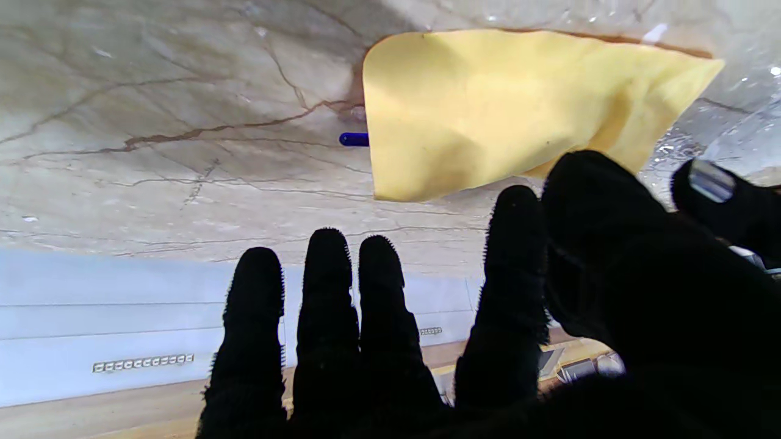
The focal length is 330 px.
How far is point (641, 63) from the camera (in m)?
0.12
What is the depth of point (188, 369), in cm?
33.0
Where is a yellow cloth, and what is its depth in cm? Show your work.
Pixel: (492, 99)
Edge pixels: (367, 121), (705, 86)
Size in the image = sqrt((705 - 367)^2 + (121 - 86)^2) = 340 px
Physical size ≈ 14.6 cm
Depth = focal length * physical size / size in the image = 330 * 14.6 / 340 = 14.2 cm
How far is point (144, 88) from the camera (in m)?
0.12
